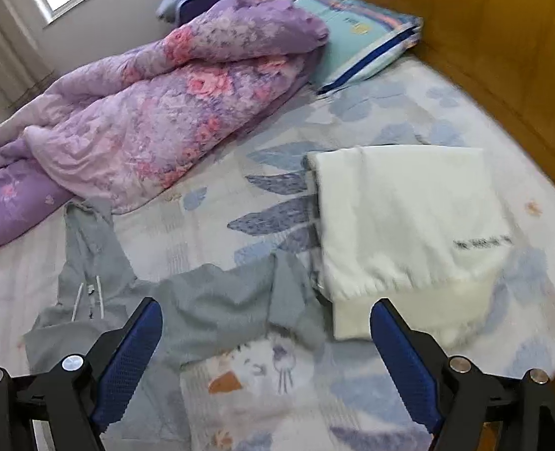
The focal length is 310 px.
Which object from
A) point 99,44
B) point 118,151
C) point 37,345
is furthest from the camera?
point 99,44

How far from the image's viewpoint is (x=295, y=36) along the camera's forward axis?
0.672 meters

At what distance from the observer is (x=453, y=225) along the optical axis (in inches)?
15.40

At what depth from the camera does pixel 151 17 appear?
2.305m

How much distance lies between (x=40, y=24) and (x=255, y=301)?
3306 mm

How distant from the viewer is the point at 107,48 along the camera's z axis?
2339 millimetres

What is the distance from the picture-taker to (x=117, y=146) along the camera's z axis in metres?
0.768

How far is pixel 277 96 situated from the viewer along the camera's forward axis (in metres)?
0.767

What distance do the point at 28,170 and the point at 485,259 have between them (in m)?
1.382

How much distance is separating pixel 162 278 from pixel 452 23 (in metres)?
0.971

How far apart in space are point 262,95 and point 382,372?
2.191 feet

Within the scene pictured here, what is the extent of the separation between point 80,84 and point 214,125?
2.782 ft

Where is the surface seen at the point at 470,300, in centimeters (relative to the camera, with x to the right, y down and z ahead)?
(27.9, 10.8, 37.1)

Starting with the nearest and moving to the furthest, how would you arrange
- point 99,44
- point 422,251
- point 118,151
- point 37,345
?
point 422,251, point 37,345, point 118,151, point 99,44

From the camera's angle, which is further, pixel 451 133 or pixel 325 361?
pixel 451 133

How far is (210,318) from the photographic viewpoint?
518 mm

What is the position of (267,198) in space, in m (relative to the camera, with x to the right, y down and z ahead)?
(-0.022, -0.060, 0.670)

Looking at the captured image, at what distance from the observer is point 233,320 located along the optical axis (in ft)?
1.684

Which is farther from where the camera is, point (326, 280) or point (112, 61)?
point (112, 61)

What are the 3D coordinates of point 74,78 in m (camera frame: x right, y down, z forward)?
(-0.891, -0.651, 1.029)

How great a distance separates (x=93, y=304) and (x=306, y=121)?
0.701m

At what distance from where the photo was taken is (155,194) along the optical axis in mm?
741
